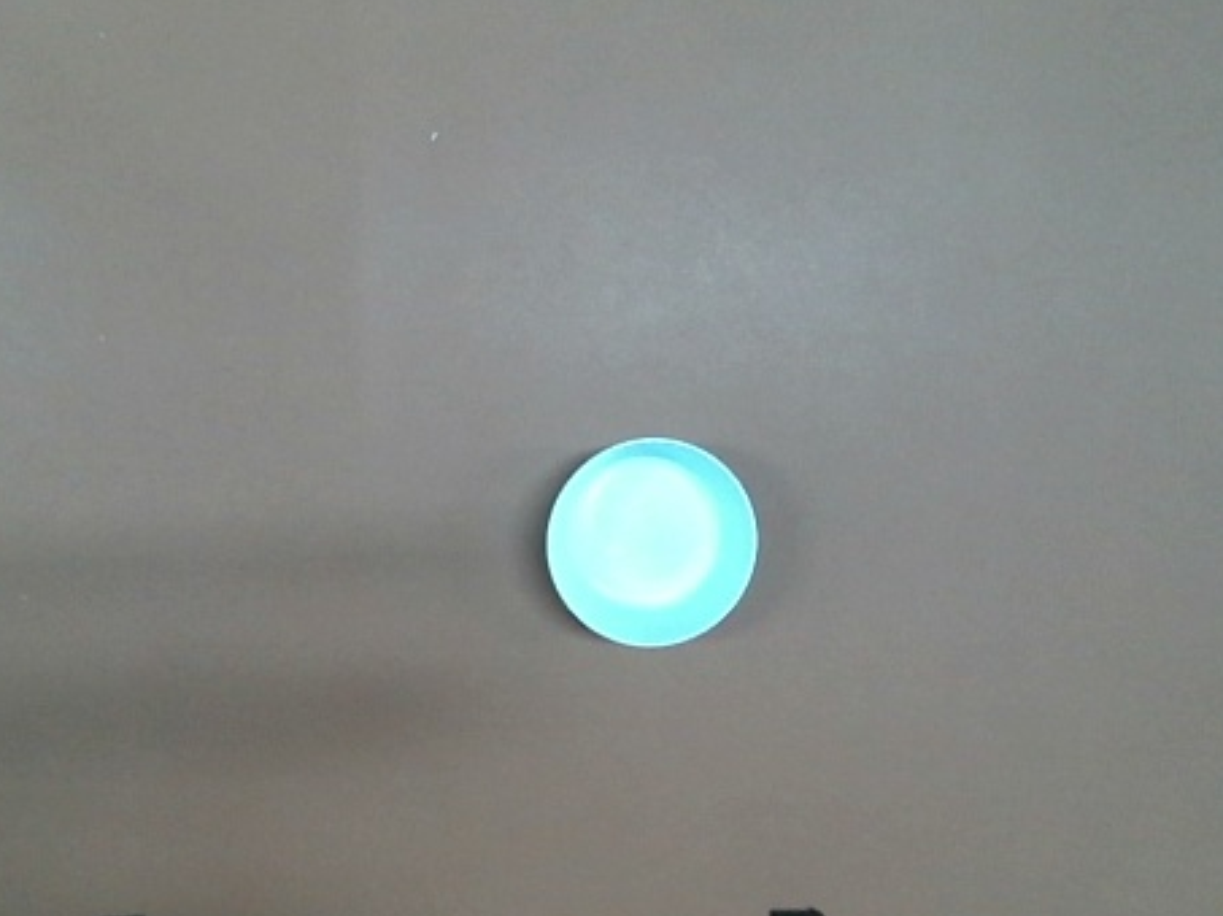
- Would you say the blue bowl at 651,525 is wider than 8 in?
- nope
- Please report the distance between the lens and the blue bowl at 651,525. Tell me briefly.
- The blue bowl at 651,525 has a depth from the camera of 62.5 cm.
